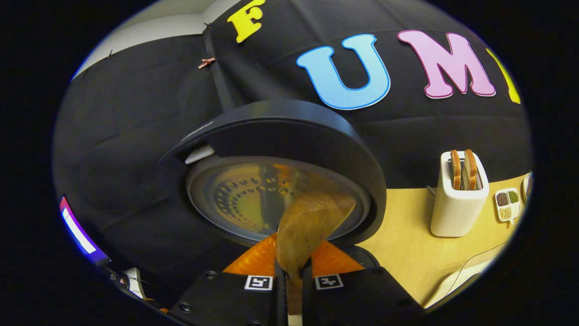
**For the log: distance between the spot at pixel (410, 98) and the spot at pixel (386, 68)? (Unit: m)**
~0.167m

**What's the distance from my viewpoint to the spot at pixel (386, 68)? (Unit: m)**
It's roughly 0.437m from the lens.

**Which one is more distant from the lens: the spot at pixel (210, 76) or the spot at pixel (190, 258)?**
The more distant is the spot at pixel (210, 76).

**distance from camera to the spot at pixel (310, 94)? (Unit: m)**
0.677m.

